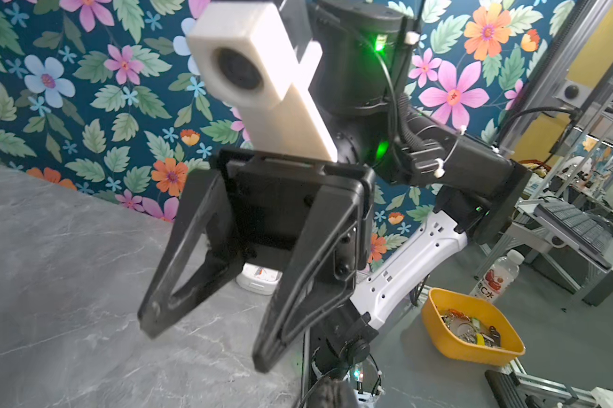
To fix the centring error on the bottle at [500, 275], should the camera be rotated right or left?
right
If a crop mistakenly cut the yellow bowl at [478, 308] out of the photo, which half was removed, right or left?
right
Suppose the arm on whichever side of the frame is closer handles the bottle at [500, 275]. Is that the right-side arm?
yes
